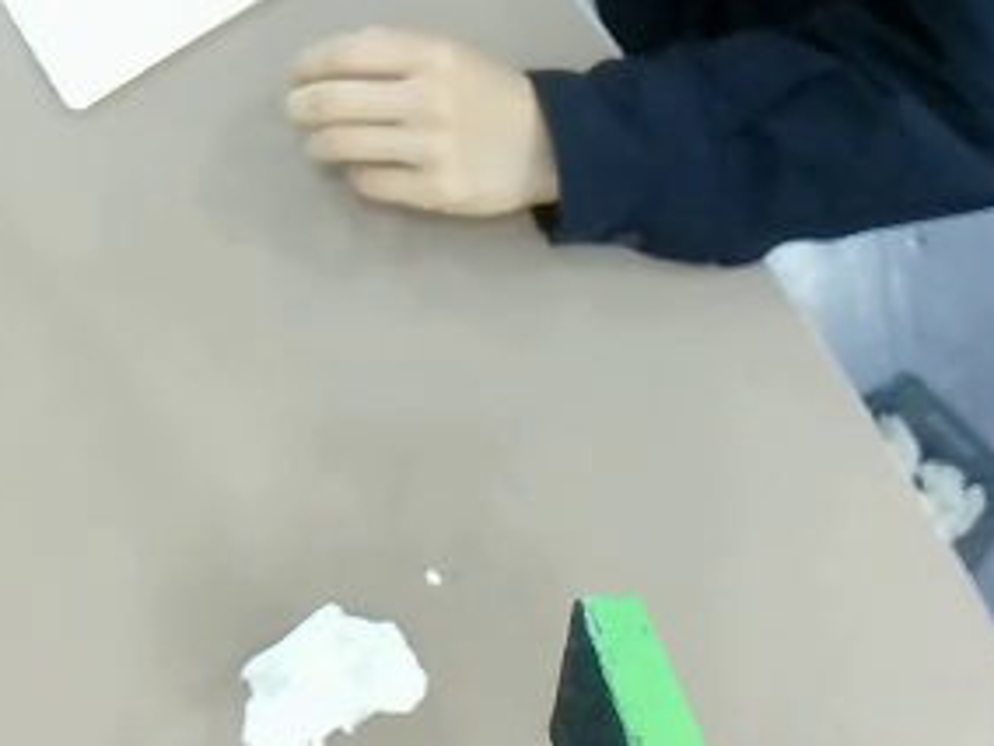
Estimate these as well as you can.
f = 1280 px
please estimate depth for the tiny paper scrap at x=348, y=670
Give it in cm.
around 55 centimeters
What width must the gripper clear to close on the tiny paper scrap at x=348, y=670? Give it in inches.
around 2 inches
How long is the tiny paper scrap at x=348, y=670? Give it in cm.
around 8 centimeters
